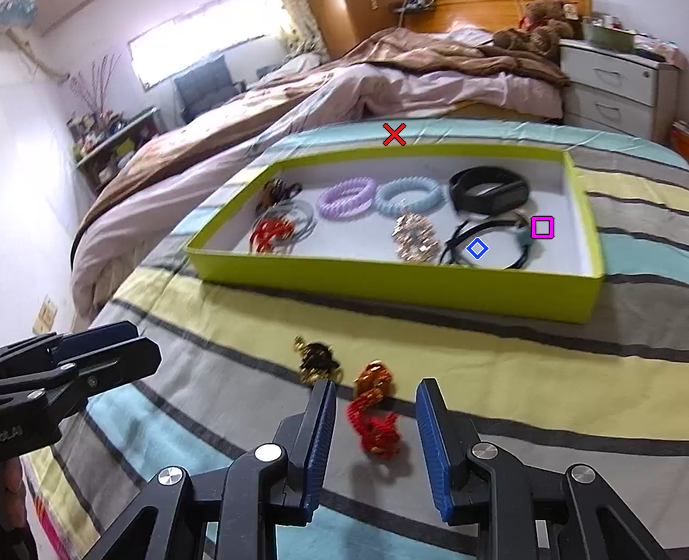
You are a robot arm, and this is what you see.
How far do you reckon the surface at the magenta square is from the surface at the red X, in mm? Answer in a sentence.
The real-world distance between the surface at the magenta square and the surface at the red X is approximately 247 mm.
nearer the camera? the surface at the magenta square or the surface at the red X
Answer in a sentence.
In the comparison between the surface at the magenta square and the surface at the red X, the closer to the camera is the surface at the magenta square.
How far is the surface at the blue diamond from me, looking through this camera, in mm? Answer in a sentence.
The surface at the blue diamond lies at roughly 196 mm from the camera.
